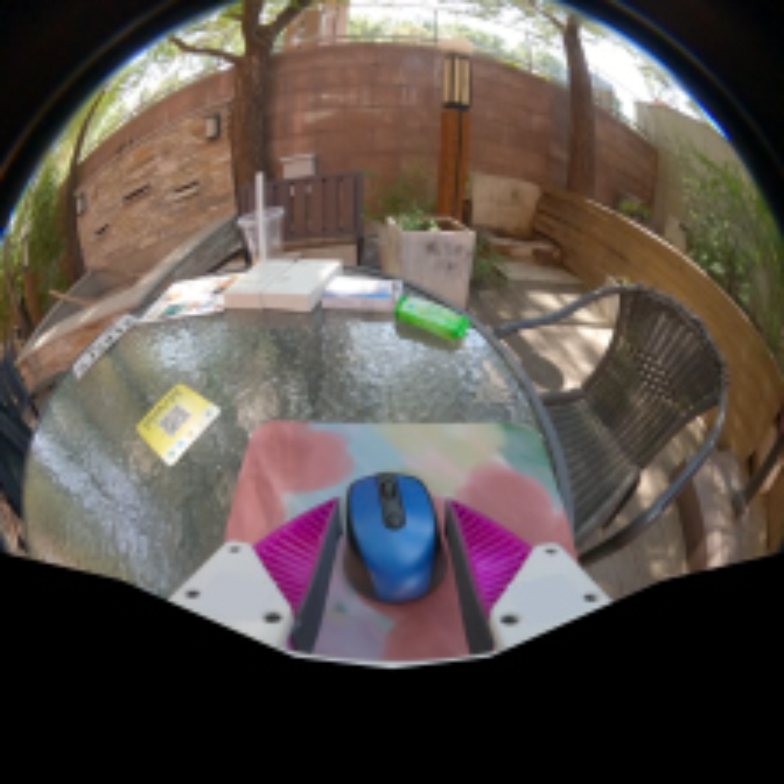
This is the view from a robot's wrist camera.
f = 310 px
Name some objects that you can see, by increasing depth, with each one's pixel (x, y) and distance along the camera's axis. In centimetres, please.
1. blue computer mouse: [393, 547]; 15.2 cm
2. colorful mouse pad: [502, 470]; 23.0 cm
3. yellow QR code card: [180, 418]; 25.8 cm
4. green plastic packet: [411, 309]; 36.3 cm
5. white box: [299, 285]; 39.8 cm
6. white box: [344, 292]; 40.0 cm
7. clear plastic cup: [274, 218]; 43.6 cm
8. wooden bench: [323, 208]; 95.5 cm
9. stone planter: [439, 264]; 157.3 cm

